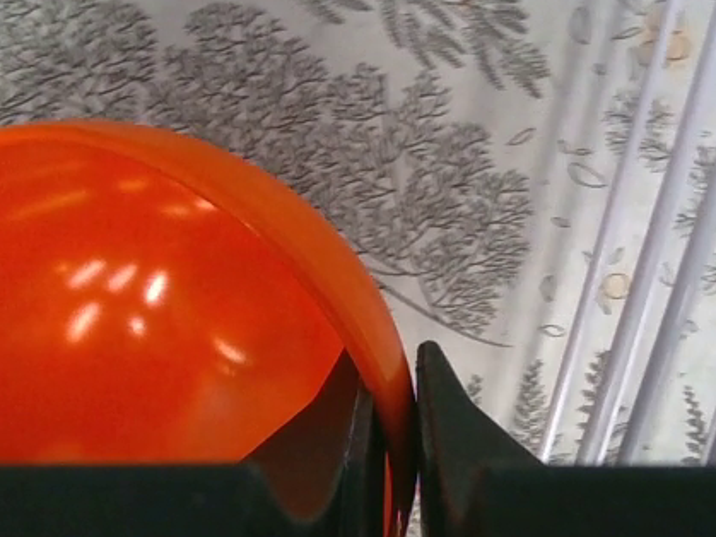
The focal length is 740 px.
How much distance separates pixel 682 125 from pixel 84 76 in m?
0.154

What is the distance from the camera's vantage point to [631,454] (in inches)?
8.31

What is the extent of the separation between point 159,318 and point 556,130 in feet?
0.359

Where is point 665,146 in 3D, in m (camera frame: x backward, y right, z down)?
(-0.192, 0.083, -0.033)

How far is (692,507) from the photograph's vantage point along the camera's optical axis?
1.27 inches

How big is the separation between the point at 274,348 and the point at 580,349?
0.297 ft

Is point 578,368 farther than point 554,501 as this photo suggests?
Yes

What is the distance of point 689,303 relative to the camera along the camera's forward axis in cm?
20.1

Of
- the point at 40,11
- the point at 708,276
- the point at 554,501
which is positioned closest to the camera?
the point at 554,501

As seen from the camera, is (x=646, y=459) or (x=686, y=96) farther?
(x=646, y=459)

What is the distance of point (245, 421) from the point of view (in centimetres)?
16.8

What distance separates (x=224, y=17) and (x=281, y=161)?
0.037 metres

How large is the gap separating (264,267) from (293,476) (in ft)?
0.259

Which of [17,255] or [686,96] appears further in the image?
[686,96]

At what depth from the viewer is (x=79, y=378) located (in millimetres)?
168

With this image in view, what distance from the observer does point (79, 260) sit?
0.527ft

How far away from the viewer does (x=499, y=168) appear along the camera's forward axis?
0.191 m

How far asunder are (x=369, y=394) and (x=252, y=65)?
0.104 m

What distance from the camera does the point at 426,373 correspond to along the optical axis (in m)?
0.119

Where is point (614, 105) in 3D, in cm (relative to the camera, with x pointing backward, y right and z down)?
(-18.9, 6.8, -4.3)

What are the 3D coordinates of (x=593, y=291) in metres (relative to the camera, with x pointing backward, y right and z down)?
(-0.200, 0.066, 0.006)

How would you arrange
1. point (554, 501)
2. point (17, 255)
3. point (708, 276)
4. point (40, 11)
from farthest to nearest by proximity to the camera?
point (708, 276)
point (40, 11)
point (17, 255)
point (554, 501)

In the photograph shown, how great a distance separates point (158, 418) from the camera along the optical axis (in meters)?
0.170
